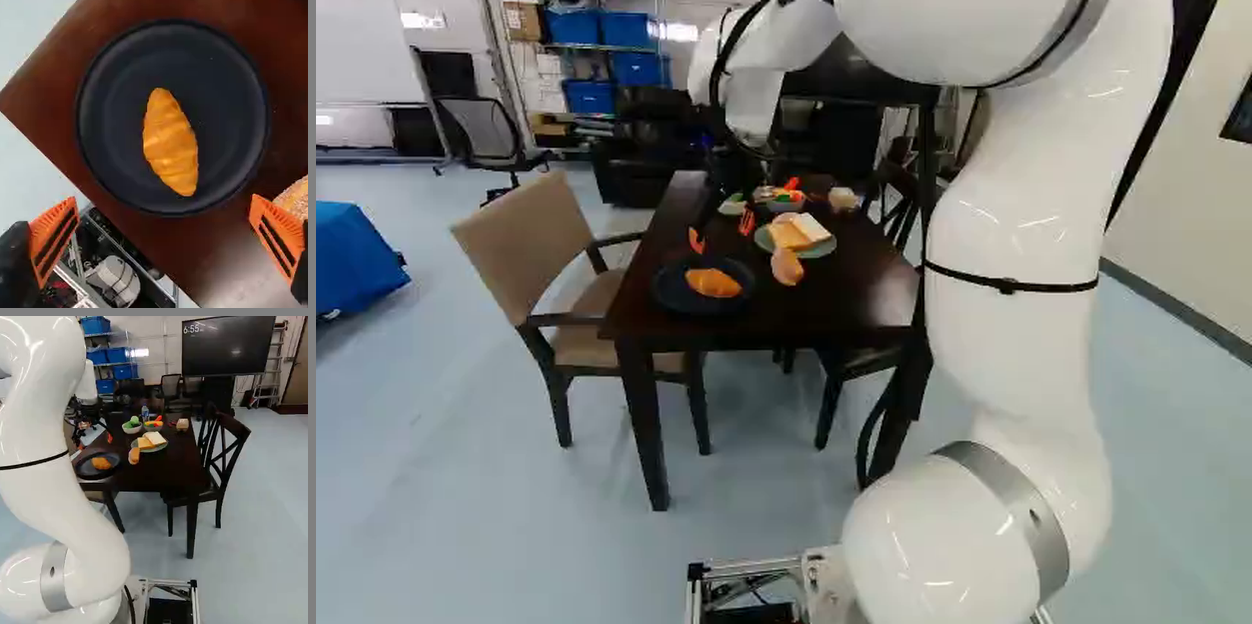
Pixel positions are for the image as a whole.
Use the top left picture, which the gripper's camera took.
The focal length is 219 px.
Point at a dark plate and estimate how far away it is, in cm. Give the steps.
Location: (229, 77)
Edge pixels: (86, 163), (256, 75)
Span in the image = sqrt((256 - 86)^2 + (163 - 75)^2) = 191 px
Physical span: about 25.4 cm
Distance from the camera = focal length * physical span / span in the image = 219 * 25.4 / 191 = 29.1 cm
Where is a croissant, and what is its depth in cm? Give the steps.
Location: (171, 142)
Edge pixels: (170, 92), (170, 187)
Span in the image = 187 - 92 = 95 px
Physical span: about 12.2 cm
Distance from the camera = focal length * physical span / span in the image = 219 * 12.2 / 95 = 28.1 cm
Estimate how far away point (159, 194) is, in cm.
31.5
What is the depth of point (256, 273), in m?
0.34
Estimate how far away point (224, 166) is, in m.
0.30
